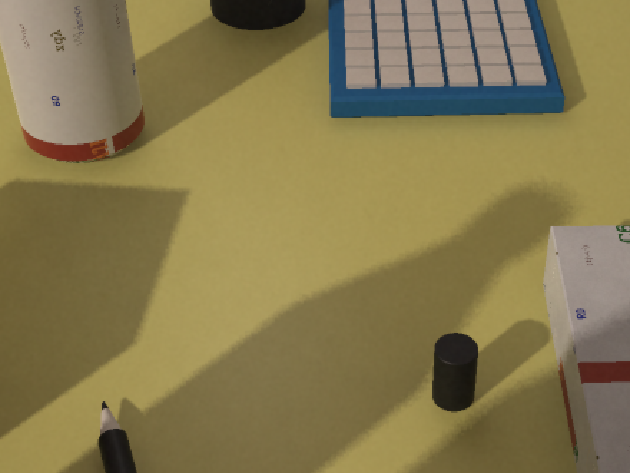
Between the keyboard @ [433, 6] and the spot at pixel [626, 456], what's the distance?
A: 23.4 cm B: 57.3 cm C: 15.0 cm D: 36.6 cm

D

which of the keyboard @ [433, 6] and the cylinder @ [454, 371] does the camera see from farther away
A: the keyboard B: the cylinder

A

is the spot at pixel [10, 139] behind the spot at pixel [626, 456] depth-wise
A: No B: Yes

B

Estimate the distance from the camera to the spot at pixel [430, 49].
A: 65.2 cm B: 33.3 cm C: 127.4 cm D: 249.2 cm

A

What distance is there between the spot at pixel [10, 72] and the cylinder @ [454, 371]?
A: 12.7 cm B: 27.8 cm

B

